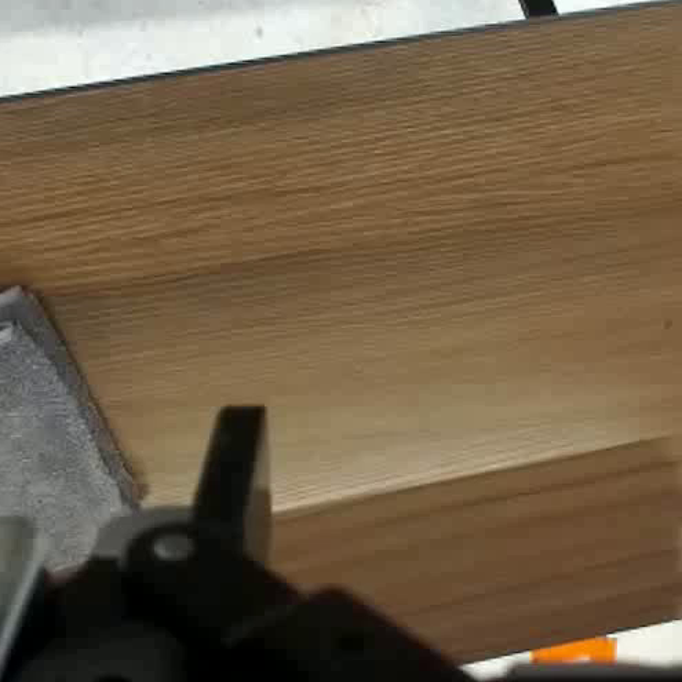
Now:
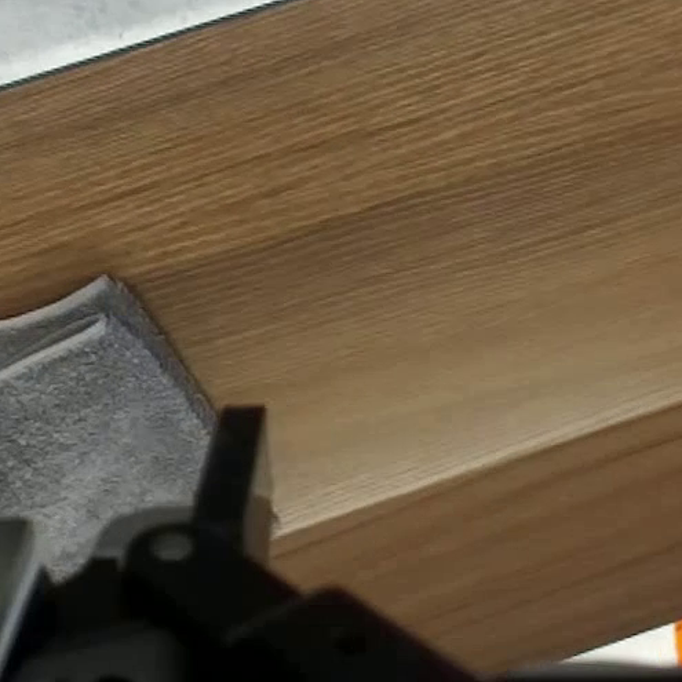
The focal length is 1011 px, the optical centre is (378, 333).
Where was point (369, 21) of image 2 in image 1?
[287, 97]
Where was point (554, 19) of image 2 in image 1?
[450, 120]
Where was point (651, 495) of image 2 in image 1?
[492, 542]
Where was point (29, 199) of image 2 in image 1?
out of view
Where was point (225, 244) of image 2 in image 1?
[132, 272]
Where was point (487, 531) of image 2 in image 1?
[340, 555]
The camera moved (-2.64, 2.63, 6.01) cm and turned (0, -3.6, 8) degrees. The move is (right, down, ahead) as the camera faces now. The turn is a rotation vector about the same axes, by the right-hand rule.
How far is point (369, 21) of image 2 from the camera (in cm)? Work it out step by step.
Match in image 1: (287, 97)
Lens distortion: small
Without the rotation = (287, 97) rotated by (0, 3.6, -8) degrees = (319, 109)
Parallax in y = 109 - 21 = 88 px
Pixels from centre = 109 - 333 = -224 px
Depth = (focal length × move down - pixels from centre × move ahead) / parallax = (1011 × 2.63 - (-224) × 6.01) / 88 = (2658.93 - (-1346.24)) / 88 = 4005.17 / 88 = 45.5 cm
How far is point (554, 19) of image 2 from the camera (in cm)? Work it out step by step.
Match in image 1: (450, 120)
Lens distortion: small
Without the rotation = (450, 120) rotated by (0, 3.6, -8) degrees = (483, 106)
Parallax in y = 106 - 19 = 87 px
Pixels from centre = 106 - 333 = -227 px
Depth = (focal length × move down - pixels from centre × move ahead) / parallax = (1011 × 2.63 - (-227) × 6.01) / 87 = (2658.93 - (-1364.27)) / 87 = 4023.2 / 87 = 46.2 cm
